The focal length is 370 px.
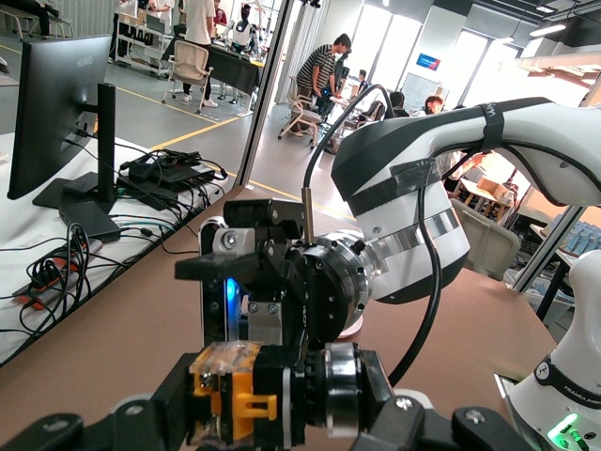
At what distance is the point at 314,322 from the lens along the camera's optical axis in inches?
11.70

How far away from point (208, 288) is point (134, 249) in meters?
0.80

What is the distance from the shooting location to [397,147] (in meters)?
0.36

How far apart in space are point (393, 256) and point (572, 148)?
20.6cm

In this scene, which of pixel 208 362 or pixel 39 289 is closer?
pixel 208 362

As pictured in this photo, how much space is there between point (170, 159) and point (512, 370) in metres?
1.36

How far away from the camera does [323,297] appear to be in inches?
11.69

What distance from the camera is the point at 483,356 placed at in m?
1.02

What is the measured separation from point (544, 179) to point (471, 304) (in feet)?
3.33

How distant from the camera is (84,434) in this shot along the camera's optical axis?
10.6 cm

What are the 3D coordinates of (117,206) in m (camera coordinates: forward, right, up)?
(1.105, -0.567, 0.072)

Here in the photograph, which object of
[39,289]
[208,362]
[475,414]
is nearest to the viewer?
[475,414]

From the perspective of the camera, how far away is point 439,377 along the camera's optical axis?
2.903 ft

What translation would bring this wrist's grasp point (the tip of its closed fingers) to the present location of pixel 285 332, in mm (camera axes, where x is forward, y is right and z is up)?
(114, -3, -16)

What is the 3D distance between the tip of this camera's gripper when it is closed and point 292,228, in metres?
0.15

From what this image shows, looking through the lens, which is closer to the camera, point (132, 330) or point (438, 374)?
point (132, 330)

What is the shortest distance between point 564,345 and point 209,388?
0.95 m

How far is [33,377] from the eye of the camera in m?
0.57

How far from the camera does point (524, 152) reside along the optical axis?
38.0 centimetres

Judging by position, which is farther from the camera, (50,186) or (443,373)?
(50,186)

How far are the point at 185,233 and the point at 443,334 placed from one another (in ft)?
2.70

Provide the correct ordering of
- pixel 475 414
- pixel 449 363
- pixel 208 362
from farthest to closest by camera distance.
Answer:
1. pixel 449 363
2. pixel 208 362
3. pixel 475 414

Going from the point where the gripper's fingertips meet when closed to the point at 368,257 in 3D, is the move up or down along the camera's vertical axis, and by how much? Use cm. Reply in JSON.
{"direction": "up", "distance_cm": 3.5}

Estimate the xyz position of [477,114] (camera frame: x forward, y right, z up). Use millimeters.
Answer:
(367, 176, 117)

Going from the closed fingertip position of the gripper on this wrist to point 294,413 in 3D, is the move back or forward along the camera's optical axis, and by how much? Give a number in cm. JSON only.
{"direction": "back", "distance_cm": 3.6}

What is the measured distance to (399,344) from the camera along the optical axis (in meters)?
0.95

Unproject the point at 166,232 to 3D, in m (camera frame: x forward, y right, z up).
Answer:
(1.076, -0.405, -0.008)
